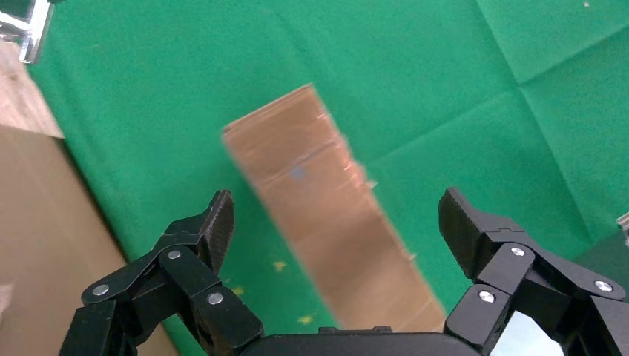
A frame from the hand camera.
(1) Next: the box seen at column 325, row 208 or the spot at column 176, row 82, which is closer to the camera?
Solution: box seen at column 325, row 208
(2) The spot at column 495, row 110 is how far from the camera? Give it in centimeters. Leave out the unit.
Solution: 46.2
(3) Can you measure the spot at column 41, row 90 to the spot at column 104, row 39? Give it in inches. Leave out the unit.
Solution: 3.7
